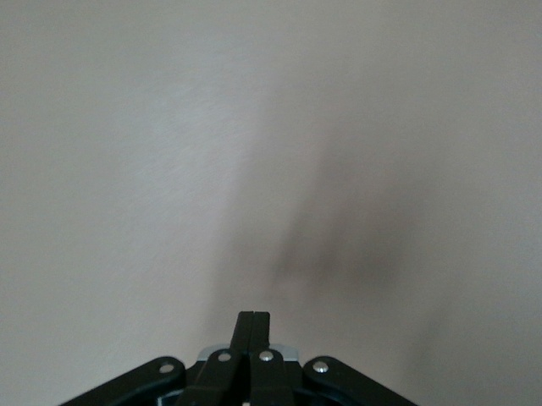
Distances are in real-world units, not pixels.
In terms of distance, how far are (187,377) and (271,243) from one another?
110 mm

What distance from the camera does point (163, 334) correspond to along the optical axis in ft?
0.712

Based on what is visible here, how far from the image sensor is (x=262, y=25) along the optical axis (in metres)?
0.199

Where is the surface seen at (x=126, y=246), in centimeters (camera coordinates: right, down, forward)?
(-9.5, 2.6, 21.1)

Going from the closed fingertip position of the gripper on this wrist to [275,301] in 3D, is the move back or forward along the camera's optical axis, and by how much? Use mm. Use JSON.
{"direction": "forward", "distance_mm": 51}

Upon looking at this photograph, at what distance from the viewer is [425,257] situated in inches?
8.44

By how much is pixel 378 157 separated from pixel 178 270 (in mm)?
148

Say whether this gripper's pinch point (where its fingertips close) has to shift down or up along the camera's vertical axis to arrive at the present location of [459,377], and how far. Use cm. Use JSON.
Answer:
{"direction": "down", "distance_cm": 5.5}

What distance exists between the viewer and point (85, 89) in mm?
201

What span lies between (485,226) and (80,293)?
0.269 m

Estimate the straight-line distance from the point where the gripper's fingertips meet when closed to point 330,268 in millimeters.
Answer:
72

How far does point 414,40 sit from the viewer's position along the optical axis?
20.0cm

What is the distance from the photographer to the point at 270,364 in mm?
113

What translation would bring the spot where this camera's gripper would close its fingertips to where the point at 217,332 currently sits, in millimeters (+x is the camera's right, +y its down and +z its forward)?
(-27, 22, 53)

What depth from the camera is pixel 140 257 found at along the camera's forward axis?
8.33 inches

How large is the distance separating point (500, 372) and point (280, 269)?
0.168 metres

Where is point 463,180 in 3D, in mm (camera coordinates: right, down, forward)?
(122, -17, 210)

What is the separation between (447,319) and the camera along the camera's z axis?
21.9 centimetres

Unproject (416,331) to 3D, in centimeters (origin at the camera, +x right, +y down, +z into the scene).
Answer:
(9.6, 8.4, 21.9)

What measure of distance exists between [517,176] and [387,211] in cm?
8.7

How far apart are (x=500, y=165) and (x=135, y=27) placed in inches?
9.62

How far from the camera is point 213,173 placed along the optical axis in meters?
0.207
